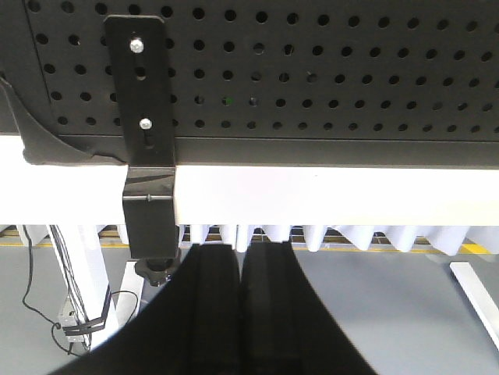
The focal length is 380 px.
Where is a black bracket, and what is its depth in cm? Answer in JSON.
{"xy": [136, 38], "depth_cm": 20.6}
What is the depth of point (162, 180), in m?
0.24
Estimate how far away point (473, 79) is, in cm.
23.3
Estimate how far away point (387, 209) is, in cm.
25.7
